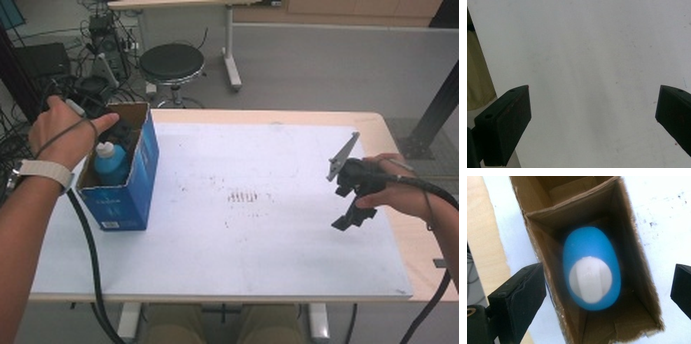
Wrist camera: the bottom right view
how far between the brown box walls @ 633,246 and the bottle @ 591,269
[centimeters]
6.6 centimetres

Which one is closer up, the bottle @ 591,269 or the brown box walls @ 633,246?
the bottle

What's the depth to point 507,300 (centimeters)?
6.3 centimetres

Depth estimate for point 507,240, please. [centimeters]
33.6 centimetres

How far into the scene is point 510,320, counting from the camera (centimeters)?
6.6 centimetres

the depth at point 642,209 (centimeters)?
29.1 centimetres

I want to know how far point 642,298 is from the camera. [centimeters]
19.1 centimetres

